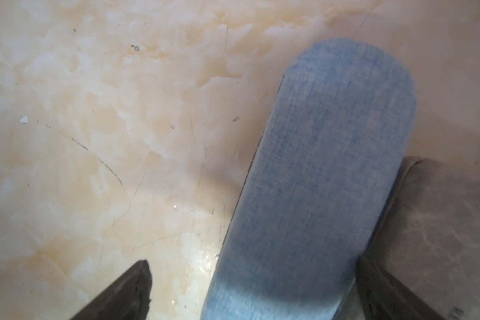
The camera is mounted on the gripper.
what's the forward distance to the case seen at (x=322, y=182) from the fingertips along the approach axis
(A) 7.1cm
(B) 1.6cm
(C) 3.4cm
B
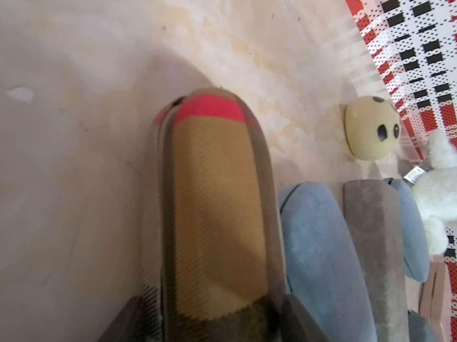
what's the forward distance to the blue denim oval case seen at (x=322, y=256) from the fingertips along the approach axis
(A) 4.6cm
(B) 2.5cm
A
